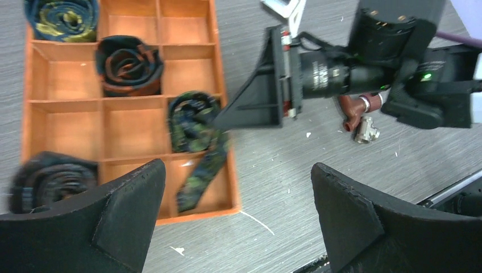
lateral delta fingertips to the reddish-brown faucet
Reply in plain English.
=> Should be 23.2 centimeters right.
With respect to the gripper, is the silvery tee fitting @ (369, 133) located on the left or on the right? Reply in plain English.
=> That's right.
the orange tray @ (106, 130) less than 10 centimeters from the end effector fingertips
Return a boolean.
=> false
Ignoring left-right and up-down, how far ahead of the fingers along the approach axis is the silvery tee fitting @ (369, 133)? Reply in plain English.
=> 20.4 centimeters ahead.
